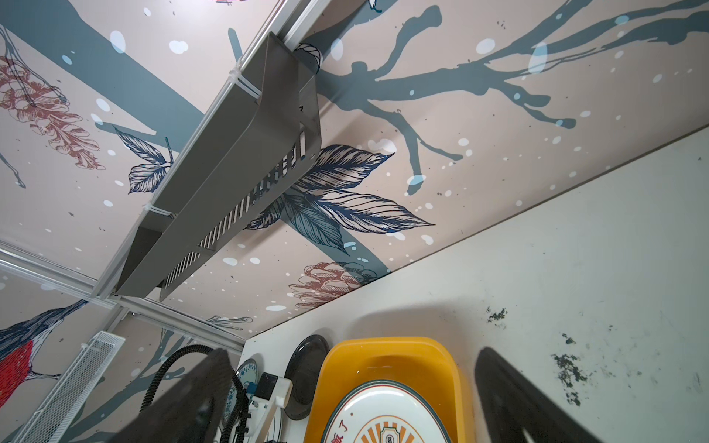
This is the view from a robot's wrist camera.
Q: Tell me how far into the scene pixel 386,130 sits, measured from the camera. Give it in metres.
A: 0.363
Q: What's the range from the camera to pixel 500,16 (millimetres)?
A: 267
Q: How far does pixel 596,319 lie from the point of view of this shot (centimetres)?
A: 28.3
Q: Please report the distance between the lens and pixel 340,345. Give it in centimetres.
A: 43.1
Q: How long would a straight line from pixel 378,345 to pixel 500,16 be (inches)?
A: 16.7
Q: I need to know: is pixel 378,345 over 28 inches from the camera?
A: no
